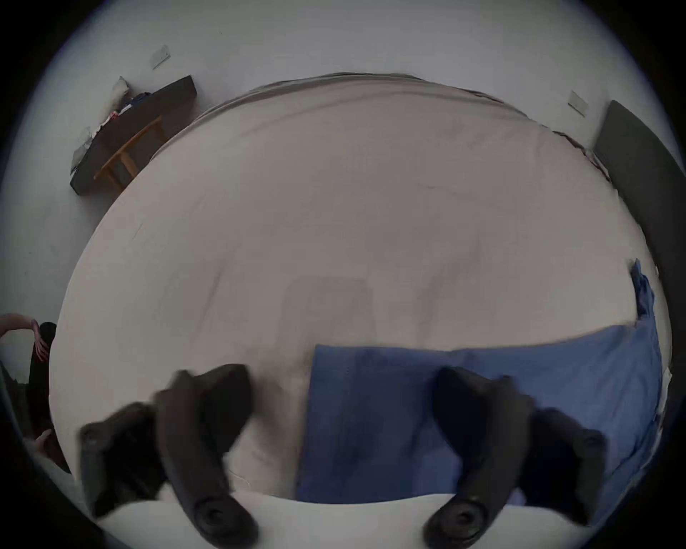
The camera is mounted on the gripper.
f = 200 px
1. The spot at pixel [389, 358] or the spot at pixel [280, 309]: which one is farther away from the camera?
the spot at pixel [280, 309]
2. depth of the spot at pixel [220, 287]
approximately 0.132 m
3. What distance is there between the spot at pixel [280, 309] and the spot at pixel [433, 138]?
approximately 0.289 m
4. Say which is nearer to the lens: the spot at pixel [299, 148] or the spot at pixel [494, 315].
the spot at pixel [494, 315]
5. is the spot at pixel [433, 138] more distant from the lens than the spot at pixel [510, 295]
yes
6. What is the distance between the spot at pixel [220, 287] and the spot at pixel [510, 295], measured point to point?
approximately 0.213 m
